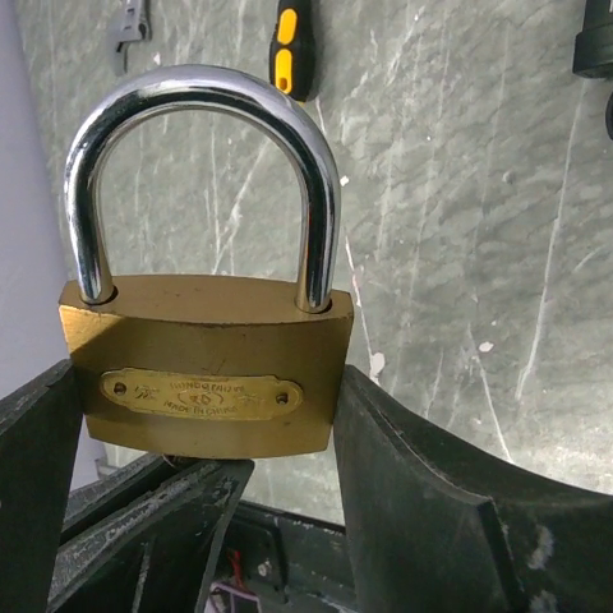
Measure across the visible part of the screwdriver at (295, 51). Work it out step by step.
Physical span ≈ 3.1 cm
Edge pixels: (270, 51), (316, 51)
Span in pixels = 316 - 270 = 46 px
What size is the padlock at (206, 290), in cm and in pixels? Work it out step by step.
Physical span ≈ 9.4 cm
Edge pixels: (206, 67), (206, 457)
Span in pixels = 457 - 67 = 390 px
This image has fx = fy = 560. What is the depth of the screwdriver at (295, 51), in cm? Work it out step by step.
Depth = focal length · physical span / span in pixels = 560 · 3.1 / 46 = 37.7 cm
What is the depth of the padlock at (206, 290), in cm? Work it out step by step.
Depth = focal length · physical span / span in pixels = 560 · 9.4 / 390 = 13.5 cm
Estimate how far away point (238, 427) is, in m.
0.141
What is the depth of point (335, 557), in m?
0.444
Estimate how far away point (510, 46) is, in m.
0.281
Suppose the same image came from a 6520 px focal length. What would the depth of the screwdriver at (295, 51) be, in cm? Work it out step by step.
Depth = focal length · physical span / span in pixels = 6520 · 3.1 / 46 = 439.4 cm
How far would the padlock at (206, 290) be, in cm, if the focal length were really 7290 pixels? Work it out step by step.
Depth = focal length · physical span / span in pixels = 7290 · 9.4 / 390 = 175.7 cm
